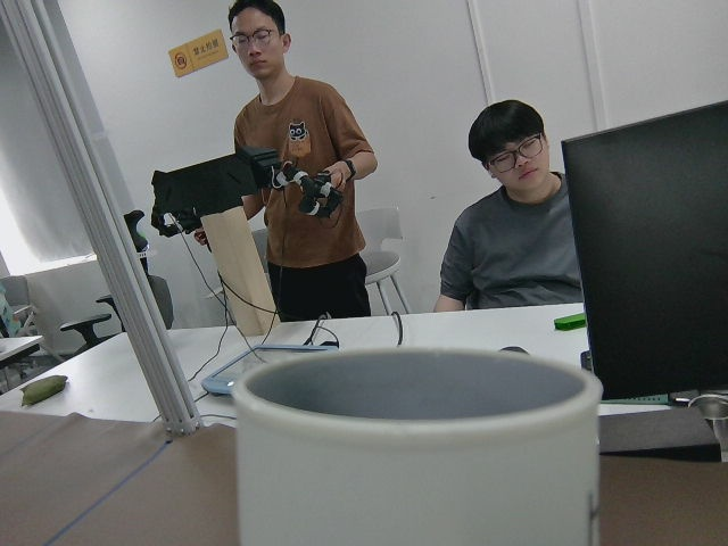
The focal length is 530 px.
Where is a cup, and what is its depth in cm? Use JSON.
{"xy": [400, 446], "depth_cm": 7.7}
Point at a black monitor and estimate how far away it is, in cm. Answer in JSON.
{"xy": [648, 181], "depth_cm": 53.2}
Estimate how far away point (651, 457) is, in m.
0.56
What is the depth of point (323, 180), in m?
1.53
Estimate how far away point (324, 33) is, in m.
2.56
